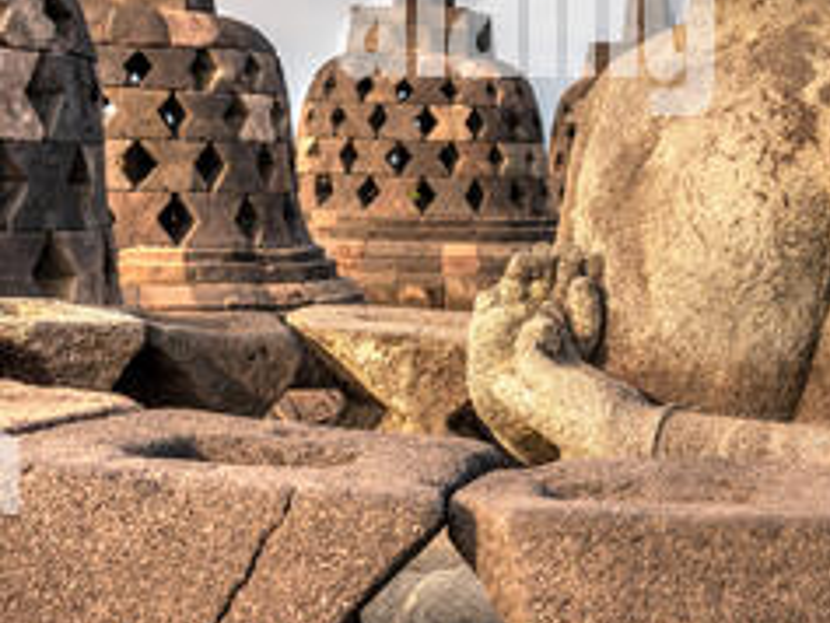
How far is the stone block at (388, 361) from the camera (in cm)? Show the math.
Endpoints: (288, 323), (467, 323)
True size ≈ 34.2 cm
Size in the image = 467 - 288 = 179 px
Focal length ≈ 1700 px
Depth = focal length · true size / size in the image = 1700 · 34.2 / 179 = 324.8 cm
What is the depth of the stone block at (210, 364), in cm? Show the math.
Endpoints: (134, 357), (298, 373)
True size ≈ 30.9 cm
Size in the image = √((298 - 134)² + (373 - 357)²) = 165 px
Depth = focal length · true size / size in the image = 1700 · 30.9 / 165 = 318.4 cm
